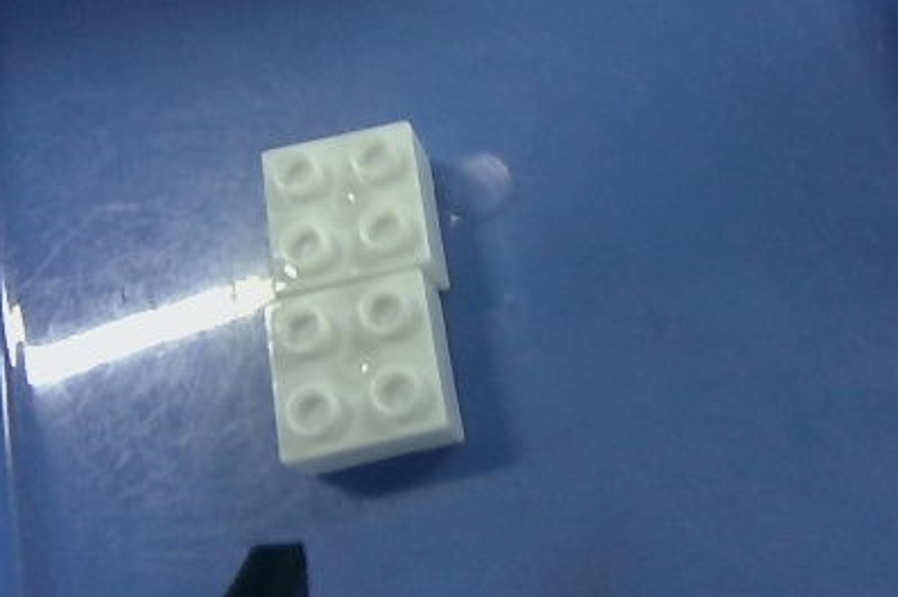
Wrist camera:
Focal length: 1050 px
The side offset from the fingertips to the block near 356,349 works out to 4.8 centimetres to the left.
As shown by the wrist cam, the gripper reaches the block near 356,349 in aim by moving up.
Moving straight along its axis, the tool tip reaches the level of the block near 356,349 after 4.6 centimetres.
